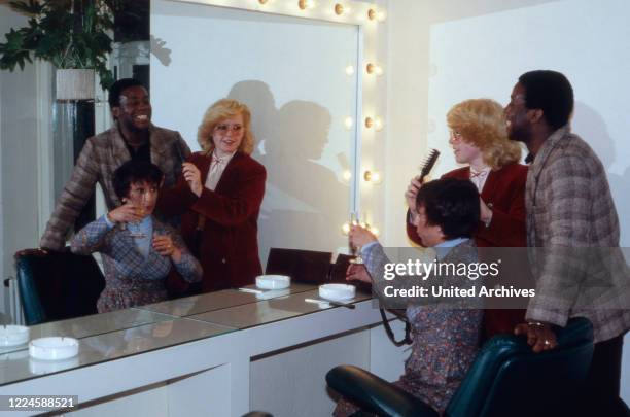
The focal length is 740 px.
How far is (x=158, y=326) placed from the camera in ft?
6.61

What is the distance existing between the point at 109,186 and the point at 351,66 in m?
1.46

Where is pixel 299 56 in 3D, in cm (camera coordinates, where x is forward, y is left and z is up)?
(297, 6, 61)

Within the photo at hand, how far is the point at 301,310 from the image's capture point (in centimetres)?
222

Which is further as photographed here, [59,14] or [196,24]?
[196,24]

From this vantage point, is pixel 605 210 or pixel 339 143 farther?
pixel 339 143

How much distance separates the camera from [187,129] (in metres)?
2.46

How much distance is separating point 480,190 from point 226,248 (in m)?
1.01

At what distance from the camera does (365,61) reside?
11.2 ft

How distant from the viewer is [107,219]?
2258 mm

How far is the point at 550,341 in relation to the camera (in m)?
1.58

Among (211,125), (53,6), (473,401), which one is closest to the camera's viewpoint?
(473,401)

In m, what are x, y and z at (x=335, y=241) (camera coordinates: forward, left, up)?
(3.28, -0.09, -0.14)

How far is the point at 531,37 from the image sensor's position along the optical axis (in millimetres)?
3152

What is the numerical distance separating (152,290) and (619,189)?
1.84 metres

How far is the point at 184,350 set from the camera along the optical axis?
6.01ft

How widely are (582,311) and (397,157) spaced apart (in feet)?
5.24

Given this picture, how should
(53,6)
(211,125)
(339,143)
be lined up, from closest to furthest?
(53,6) < (211,125) < (339,143)

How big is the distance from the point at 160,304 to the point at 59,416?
1.62 feet

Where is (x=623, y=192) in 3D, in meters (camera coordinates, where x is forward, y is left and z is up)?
(2.93, -1.21, 0.06)

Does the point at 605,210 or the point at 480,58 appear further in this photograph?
the point at 480,58

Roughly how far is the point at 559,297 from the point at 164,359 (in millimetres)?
1041

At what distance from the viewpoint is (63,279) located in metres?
2.23
